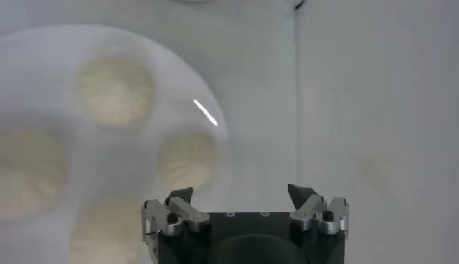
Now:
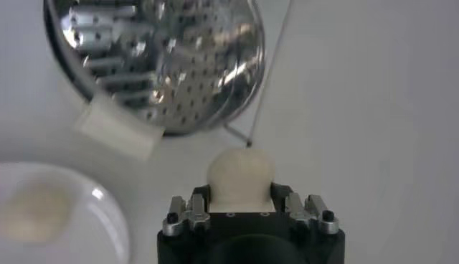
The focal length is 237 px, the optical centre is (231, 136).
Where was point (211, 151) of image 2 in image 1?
[266, 15]
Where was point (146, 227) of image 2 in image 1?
[231, 105]
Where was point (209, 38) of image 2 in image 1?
out of view
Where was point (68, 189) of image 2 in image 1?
[140, 62]
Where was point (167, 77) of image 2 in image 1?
out of view
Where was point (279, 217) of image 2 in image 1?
on the gripper
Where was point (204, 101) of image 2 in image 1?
out of view
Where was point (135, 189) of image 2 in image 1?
[206, 64]
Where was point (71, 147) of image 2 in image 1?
[120, 15]
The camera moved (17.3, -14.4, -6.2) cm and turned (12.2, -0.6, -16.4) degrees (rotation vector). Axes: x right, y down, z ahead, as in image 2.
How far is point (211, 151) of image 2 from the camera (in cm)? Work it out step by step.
In image 1: (266, 15)
Lens distortion: small
With the camera's turn undone = (266, 15) rotated by (-12.2, 0.6, 16.4) degrees = (289, 86)
Parallax in x = 289 - 211 = 78 px
Pixels from centre = 289 - 231 = 58 px
Depth = (focal length * move right - pixels from centre * move ahead) / parallax = (237 * 17.3 - 58 * (-6.2)) / 78 = (4100.1 - (-359.6)) / 78 = 4459.7 / 78 = 57.2 cm
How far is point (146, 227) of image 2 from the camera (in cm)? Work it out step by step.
In image 1: (231, 105)
Lens distortion: small
With the camera's turn undone = (231, 105) rotated by (-12.2, 0.6, 16.4) degrees = (235, 157)
Parallax in x = 235 - 146 = 89 px
Pixels from centre = 235 - 231 = 4 px
Depth = (focal length * move right - pixels from centre * move ahead) / parallax = (237 * 17.3 - 4 * (-6.2)) / 89 = (4100.1 - (-24.8)) / 89 = 4124.9 / 89 = 46.3 cm
